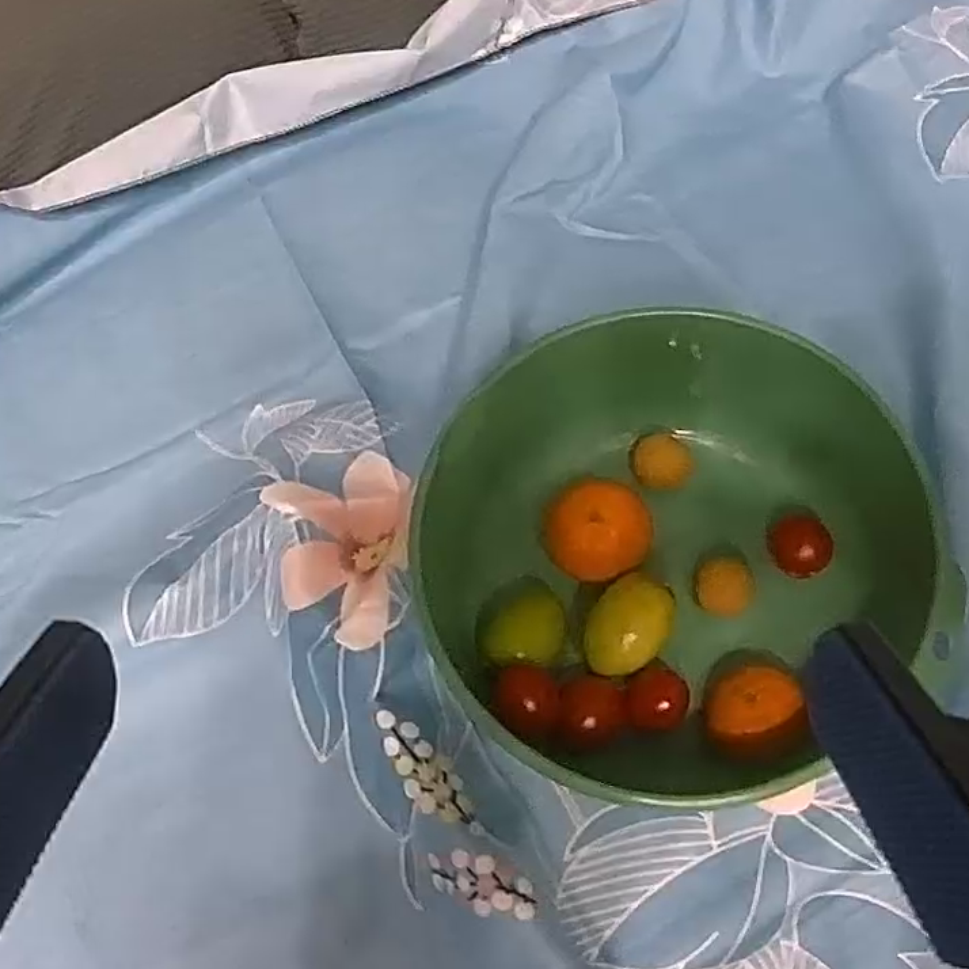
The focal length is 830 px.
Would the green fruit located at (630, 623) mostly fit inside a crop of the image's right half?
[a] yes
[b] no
a
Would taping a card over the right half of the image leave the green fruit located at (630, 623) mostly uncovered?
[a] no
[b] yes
a
